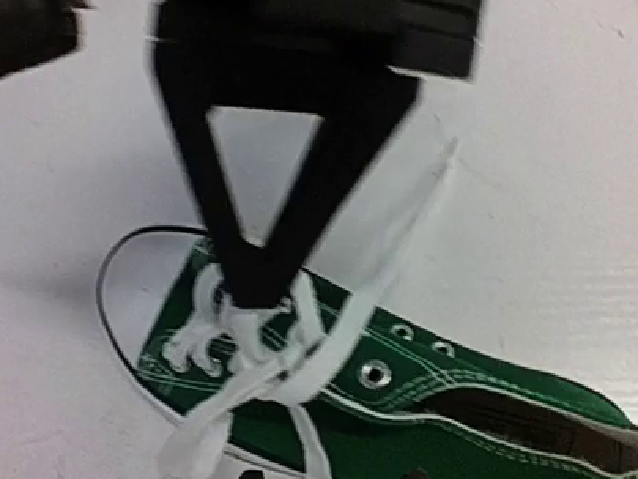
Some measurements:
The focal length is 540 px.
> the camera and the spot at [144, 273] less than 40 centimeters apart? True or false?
True
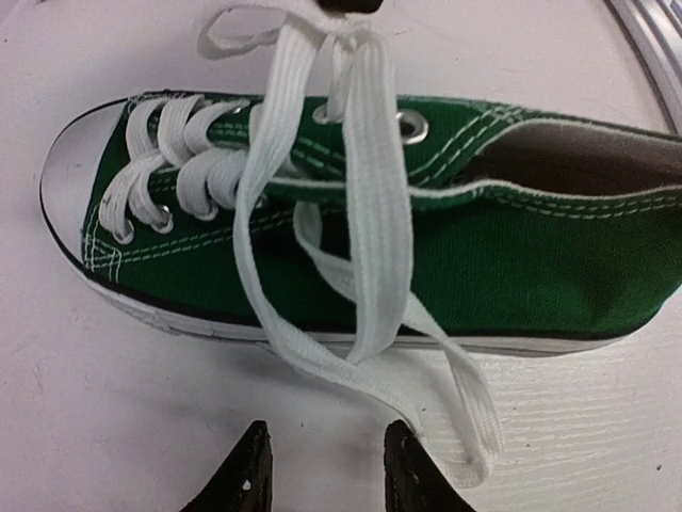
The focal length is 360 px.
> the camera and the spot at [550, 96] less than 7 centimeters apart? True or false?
False
